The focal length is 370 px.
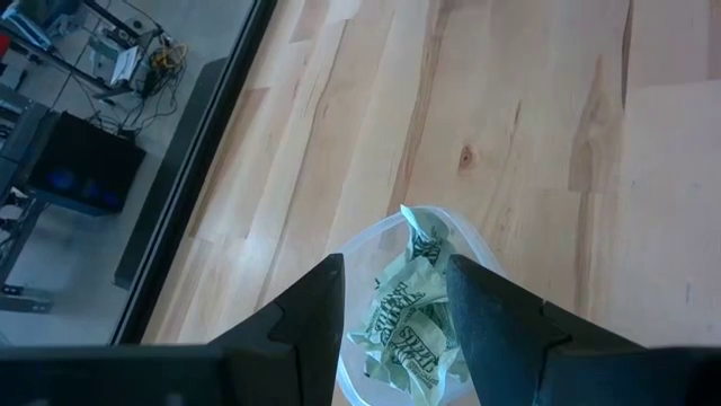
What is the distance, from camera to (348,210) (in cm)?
27.1

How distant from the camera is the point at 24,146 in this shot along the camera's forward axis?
198.6 cm

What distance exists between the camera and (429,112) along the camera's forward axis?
0.870 ft

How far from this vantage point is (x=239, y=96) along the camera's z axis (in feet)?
1.335

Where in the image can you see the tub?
[377,244]

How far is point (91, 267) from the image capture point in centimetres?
218.3

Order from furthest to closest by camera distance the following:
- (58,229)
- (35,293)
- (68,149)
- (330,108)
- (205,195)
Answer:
(58,229) > (35,293) > (68,149) > (205,195) > (330,108)

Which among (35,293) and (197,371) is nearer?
(197,371)

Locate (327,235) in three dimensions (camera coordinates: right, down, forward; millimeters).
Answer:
(-27, 21, 273)

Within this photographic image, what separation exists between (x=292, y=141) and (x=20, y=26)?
364.1cm

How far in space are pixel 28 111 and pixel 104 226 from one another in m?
0.748

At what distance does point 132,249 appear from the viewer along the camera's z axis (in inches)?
79.64

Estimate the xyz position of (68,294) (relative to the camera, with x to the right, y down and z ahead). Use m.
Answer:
(-1.810, 0.540, 2.208)

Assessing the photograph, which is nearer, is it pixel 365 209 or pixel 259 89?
pixel 365 209

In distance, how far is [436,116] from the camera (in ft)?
0.855

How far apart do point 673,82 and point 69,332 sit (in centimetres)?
273.2

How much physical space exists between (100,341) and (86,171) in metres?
0.964

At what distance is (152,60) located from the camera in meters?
2.713
